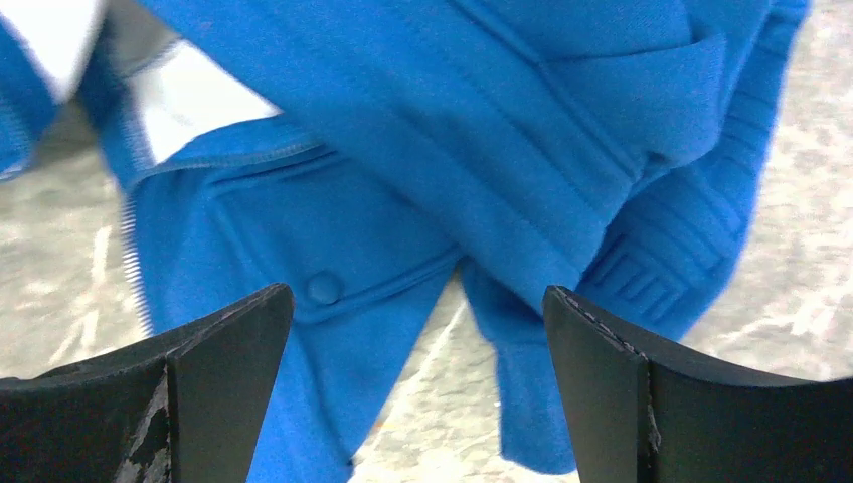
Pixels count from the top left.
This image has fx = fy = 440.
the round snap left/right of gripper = left
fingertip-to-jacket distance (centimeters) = 8.7
